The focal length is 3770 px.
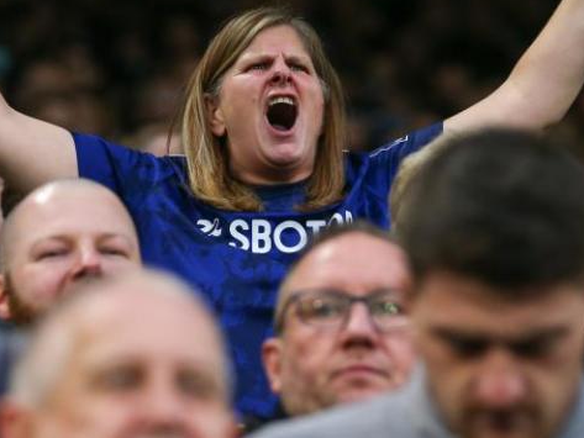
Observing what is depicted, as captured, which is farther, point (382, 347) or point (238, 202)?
point (238, 202)

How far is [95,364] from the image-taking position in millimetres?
5040

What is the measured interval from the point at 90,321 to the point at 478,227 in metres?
0.69

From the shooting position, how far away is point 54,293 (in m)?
8.40

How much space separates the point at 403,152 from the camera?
33.1 feet

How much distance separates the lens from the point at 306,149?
10.1m

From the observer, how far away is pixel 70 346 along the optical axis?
512cm

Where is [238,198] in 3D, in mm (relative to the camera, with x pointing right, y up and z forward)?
(-140, 55, 9976)

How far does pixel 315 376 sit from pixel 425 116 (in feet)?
41.9

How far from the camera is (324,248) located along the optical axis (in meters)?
7.54

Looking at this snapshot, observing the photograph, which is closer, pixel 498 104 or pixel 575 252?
pixel 575 252

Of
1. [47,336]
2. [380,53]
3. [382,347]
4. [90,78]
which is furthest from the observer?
[380,53]

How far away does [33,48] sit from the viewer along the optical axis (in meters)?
20.8

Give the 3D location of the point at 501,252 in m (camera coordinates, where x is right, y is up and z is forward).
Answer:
(0.31, -0.05, 5.51)

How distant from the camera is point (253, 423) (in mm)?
8199

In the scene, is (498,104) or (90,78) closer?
(498,104)

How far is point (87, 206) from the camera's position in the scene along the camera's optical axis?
8646mm

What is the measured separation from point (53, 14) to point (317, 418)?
15.9 m

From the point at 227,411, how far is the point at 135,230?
396 cm

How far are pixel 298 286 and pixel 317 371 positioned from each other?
193 mm

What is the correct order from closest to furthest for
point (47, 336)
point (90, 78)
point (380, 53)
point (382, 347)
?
point (47, 336) < point (382, 347) < point (90, 78) < point (380, 53)

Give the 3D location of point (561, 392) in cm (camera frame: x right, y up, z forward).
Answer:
(40, -26, 566)

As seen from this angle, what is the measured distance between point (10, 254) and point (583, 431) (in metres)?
3.16
